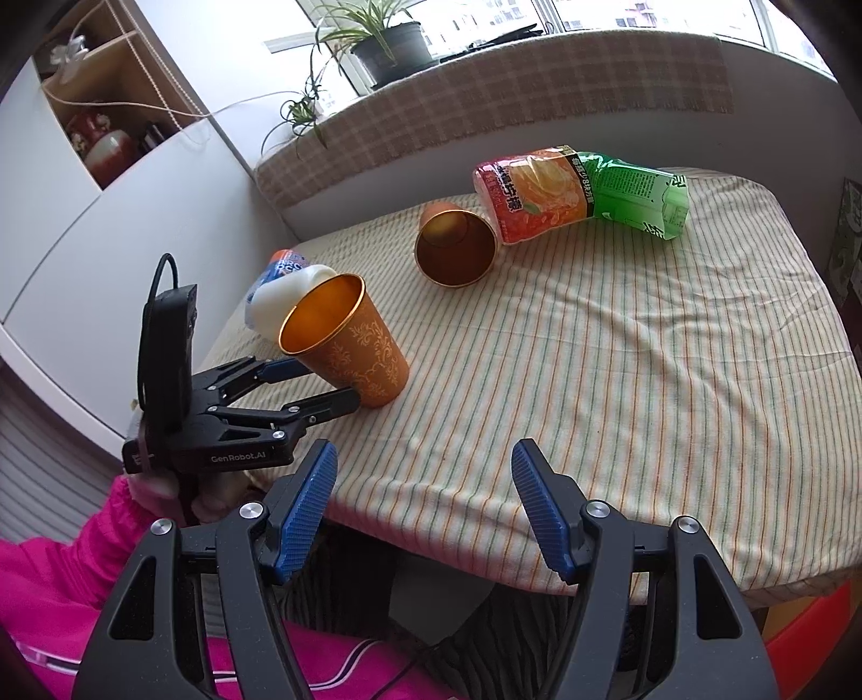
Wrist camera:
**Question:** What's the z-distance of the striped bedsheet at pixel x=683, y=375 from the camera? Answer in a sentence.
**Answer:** I'd say 15.1 cm.

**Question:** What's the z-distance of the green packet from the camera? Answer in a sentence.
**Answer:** I'd say 19.0 cm.

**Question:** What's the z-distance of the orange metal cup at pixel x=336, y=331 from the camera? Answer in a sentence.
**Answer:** I'd say 18.6 cm.

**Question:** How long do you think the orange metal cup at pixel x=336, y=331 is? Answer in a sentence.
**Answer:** I'd put the orange metal cup at pixel x=336, y=331 at 9.7 cm.

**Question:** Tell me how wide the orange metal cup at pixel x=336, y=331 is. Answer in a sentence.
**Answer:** I'd put it at 5.8 cm.

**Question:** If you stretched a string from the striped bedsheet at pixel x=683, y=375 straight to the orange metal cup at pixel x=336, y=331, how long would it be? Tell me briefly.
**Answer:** Somewhere around 20.7 cm.

